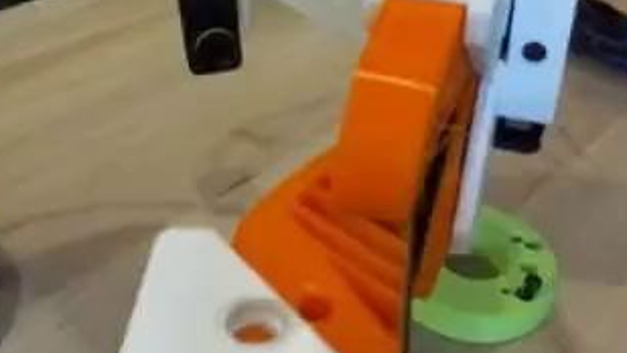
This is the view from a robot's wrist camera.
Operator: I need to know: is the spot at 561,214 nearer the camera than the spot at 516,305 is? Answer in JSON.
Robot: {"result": false}
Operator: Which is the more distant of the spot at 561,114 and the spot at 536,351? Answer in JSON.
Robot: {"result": "spot at 561,114"}
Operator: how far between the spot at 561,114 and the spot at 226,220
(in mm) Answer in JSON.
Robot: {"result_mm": 250}
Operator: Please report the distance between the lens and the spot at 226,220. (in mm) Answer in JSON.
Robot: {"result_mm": 424}
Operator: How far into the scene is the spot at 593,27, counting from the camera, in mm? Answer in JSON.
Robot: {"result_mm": 549}
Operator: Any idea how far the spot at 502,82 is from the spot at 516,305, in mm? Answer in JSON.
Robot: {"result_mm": 150}
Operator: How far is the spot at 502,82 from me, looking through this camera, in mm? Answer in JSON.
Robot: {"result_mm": 232}
